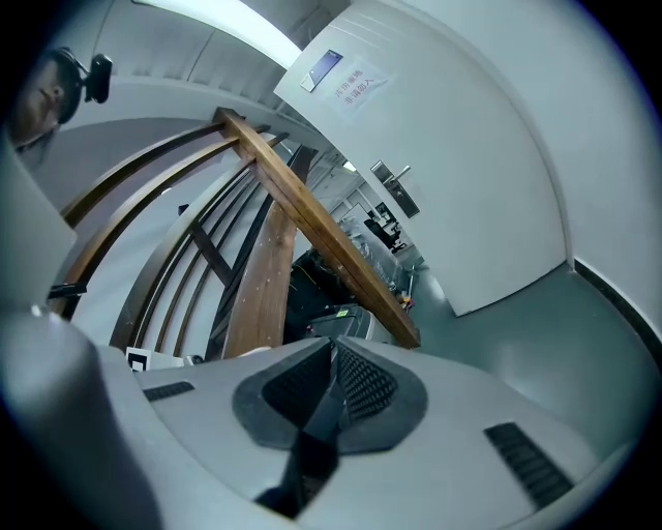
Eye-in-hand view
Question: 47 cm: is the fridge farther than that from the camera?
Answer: No fridge in this image

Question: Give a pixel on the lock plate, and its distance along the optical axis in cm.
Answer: (393, 186), 74.8 cm

